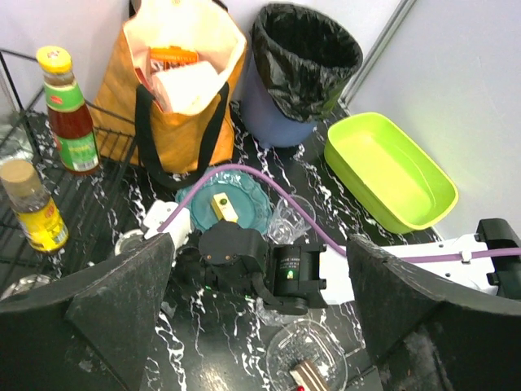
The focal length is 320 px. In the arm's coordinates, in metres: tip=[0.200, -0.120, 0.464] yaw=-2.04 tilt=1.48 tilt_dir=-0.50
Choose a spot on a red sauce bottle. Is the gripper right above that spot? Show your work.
Red sauce bottle: at (69, 116)
Spot straight below the gripper: (175, 365)
Offset right in the picture: about -0.193 m
Offset up in the picture: about 0.241 m
Picture right, in the arm's axes = (cos(yaw), sin(yaw)) = (cos(-2.04), sin(-2.04)) = (-0.452, -0.892)
Picture up, in the arm's axes = (-sin(yaw), cos(yaw)) = (0.892, -0.452)
Move = offset right * picture right + offset up * picture up = -0.193 * (-0.452, -0.892) + 0.241 * (0.892, -0.452) = (0.302, 0.063) m
Goal = tip + move = (0.200, -0.120) + (0.302, 0.063) = (0.502, -0.057) m
Distance to move = sqrt(0.302^2 + 0.063^2) = 0.309 m
Lined up (within 0.02 m)? 0.309 >= 0.02, so no
